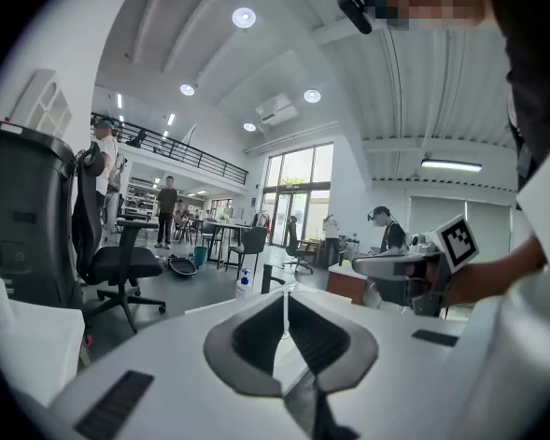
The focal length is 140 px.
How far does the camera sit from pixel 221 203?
7362 millimetres

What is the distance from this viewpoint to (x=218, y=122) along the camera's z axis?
5569mm

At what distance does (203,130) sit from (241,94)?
2.25m

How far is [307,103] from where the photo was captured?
413.6cm

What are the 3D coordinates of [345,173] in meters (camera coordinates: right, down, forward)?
(2.139, -1.437, 3.853)

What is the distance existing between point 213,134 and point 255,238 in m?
6.13

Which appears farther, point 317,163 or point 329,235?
point 317,163

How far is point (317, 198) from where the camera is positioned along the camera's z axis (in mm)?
4874

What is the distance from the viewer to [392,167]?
247.2 cm

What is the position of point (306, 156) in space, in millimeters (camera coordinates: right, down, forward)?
(1276, -2618, 5387)

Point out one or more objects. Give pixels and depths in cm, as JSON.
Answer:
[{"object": "blue-capped bottle", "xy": [245, 282], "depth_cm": 51.2}]

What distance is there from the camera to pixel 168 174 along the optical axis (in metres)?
4.94

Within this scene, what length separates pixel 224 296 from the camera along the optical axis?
1384mm

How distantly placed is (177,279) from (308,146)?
593.3 centimetres

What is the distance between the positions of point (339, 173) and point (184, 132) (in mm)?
6359

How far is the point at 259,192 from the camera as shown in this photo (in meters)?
6.33

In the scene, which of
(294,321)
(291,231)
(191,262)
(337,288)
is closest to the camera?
(294,321)

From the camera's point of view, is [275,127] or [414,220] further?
[275,127]
